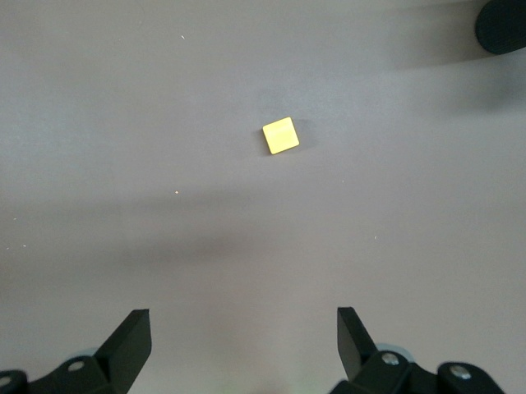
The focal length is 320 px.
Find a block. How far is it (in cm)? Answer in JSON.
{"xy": [280, 133], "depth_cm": 53.9}
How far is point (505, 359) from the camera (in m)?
0.67
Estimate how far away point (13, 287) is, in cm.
62.3
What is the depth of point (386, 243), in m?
0.62
